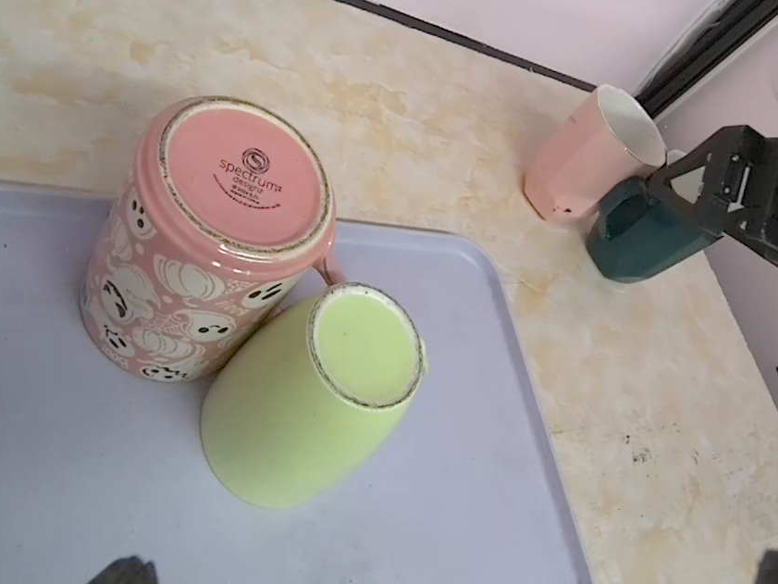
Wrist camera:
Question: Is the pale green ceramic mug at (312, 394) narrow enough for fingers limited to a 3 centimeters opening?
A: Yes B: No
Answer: B

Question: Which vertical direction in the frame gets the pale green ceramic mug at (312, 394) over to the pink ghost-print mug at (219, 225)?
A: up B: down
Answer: A

